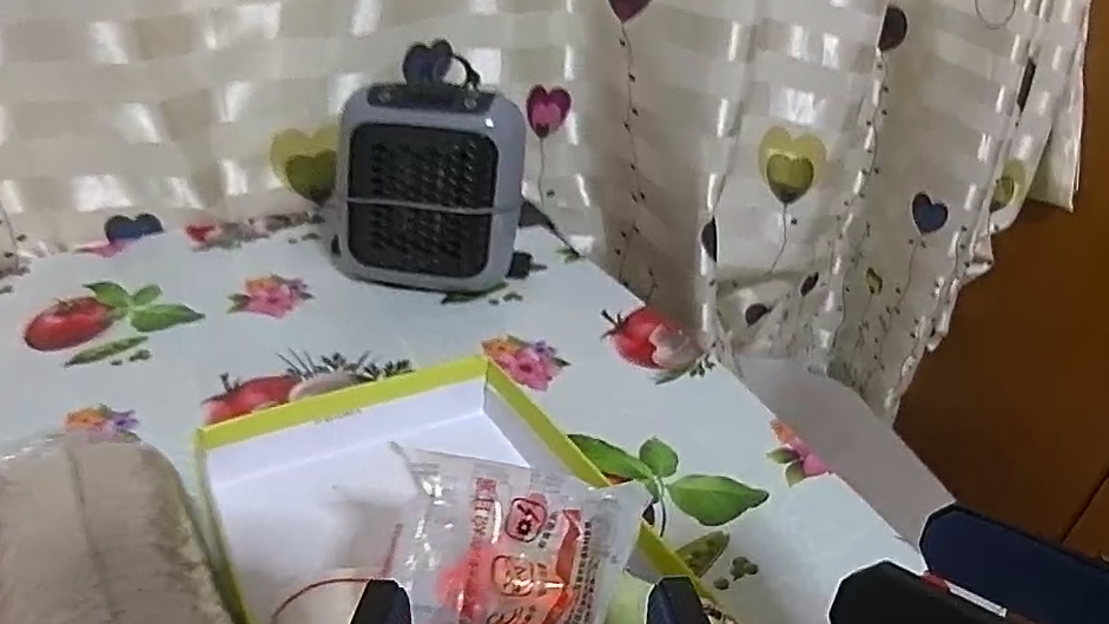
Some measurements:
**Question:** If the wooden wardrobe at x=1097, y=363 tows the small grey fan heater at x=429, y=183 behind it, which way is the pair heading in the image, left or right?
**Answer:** Right.

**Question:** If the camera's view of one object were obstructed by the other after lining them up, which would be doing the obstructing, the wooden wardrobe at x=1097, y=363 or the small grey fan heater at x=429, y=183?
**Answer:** The small grey fan heater.

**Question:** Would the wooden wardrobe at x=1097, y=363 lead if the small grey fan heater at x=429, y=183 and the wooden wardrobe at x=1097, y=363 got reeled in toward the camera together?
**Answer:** No.

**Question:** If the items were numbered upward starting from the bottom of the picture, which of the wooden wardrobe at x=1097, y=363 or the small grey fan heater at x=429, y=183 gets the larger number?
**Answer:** The small grey fan heater.

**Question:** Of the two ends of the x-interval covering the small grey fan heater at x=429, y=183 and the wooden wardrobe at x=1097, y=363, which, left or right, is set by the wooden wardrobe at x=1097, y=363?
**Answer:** Right.

